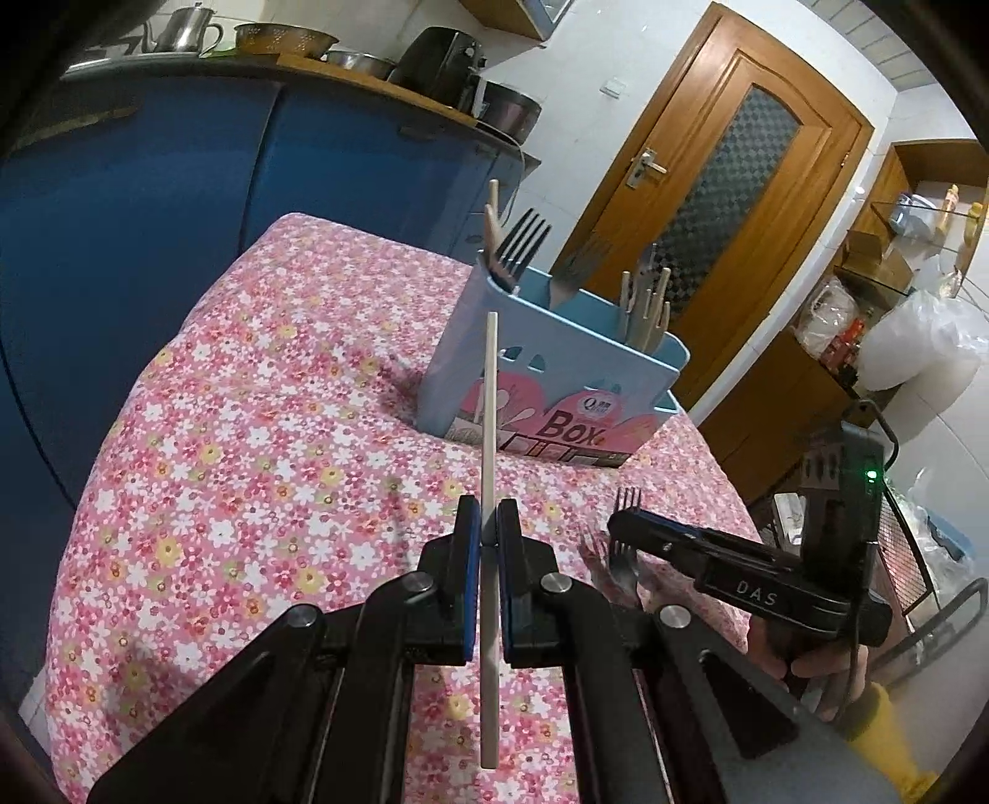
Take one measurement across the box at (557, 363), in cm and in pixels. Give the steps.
True size ≈ 11.6 cm
Opposite edges: (537, 456), (571, 300)
Size in the image = √((571 − 537)² + (456 − 300)²) = 160 px
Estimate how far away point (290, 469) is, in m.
0.177
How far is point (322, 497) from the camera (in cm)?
17.7
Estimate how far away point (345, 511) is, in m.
0.177
